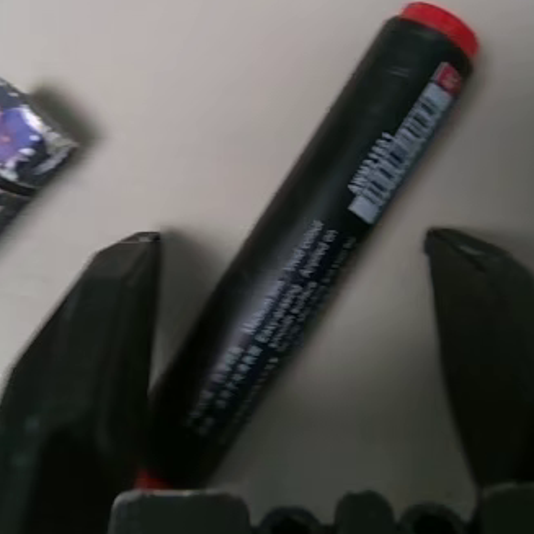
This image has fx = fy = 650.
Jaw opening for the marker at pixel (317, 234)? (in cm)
1.7
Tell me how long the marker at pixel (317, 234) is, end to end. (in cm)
9.4
